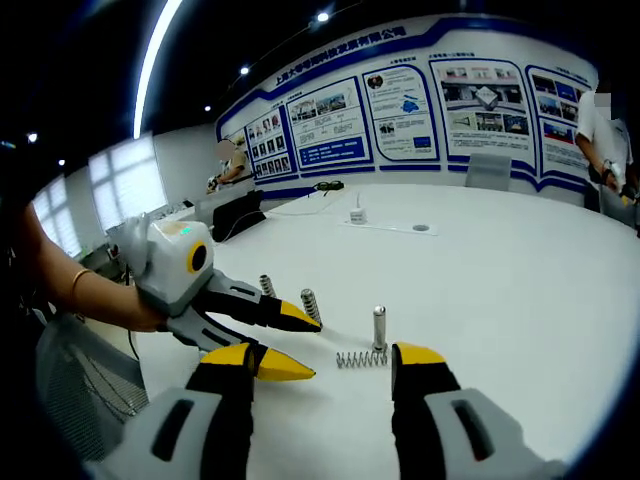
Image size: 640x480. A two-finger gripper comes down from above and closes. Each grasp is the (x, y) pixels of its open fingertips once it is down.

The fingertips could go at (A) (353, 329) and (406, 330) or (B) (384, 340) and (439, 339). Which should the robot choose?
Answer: A

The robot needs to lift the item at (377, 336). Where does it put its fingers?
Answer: [[370, 317], [390, 347]]

